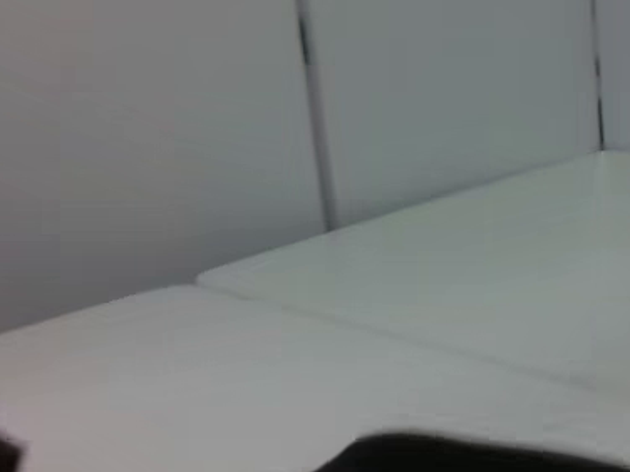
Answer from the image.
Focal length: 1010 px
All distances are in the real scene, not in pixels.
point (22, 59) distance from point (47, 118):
5.2 centimetres.
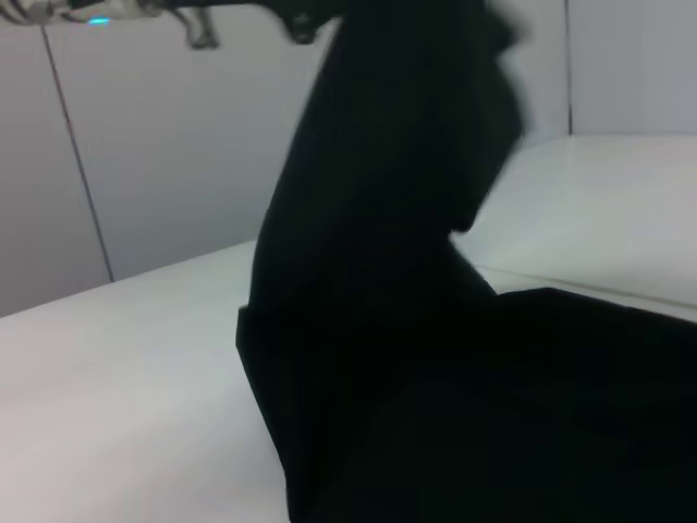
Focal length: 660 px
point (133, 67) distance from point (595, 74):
72.7 centimetres.
